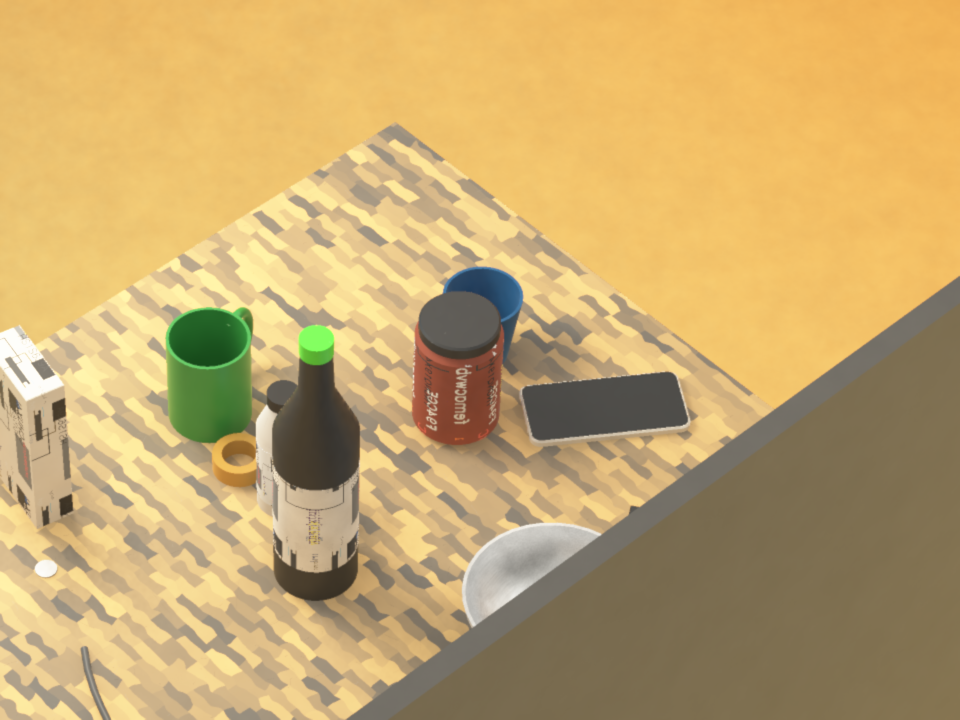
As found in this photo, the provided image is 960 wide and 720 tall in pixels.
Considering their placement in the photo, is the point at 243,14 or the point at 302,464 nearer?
the point at 302,464

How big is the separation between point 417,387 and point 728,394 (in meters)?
0.305

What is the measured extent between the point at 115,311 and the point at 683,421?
554 mm

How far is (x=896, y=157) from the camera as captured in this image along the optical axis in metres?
4.935

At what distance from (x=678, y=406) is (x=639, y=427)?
4.6 cm

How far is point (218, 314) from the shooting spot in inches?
131.55

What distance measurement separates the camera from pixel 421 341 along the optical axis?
3.299 metres

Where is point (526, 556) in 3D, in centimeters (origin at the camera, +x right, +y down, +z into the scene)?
(4.2, 17.6, 324.9)

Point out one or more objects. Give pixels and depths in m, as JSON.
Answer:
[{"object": "box", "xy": [33, 431], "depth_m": 3.188}, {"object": "coin", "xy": [46, 569], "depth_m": 3.248}]

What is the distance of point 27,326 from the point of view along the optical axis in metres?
4.664

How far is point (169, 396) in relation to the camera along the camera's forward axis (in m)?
3.349

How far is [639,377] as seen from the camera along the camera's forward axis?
134.83 inches

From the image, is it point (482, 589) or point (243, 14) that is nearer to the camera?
point (482, 589)

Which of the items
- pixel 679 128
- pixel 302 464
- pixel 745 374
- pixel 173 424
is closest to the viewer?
pixel 302 464

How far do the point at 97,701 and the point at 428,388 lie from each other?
429 mm

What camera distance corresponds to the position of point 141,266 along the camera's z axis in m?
4.744

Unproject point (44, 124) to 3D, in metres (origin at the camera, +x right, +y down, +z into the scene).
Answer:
(-0.590, -0.319, 4.921)

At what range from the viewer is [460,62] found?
503.5 cm
